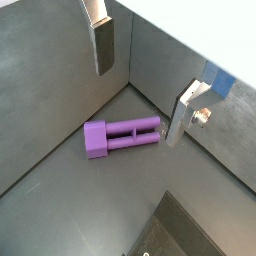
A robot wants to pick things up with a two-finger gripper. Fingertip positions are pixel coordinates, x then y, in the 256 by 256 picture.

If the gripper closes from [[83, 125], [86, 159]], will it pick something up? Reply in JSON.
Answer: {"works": false, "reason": "off_balance"}

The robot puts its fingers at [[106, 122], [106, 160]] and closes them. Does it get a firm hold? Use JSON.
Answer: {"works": true}

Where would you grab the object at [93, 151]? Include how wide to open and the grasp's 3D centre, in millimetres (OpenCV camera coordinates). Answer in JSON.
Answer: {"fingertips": [[112, 119], [117, 152]], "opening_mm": 62, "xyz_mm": [-21, 9, 322]}

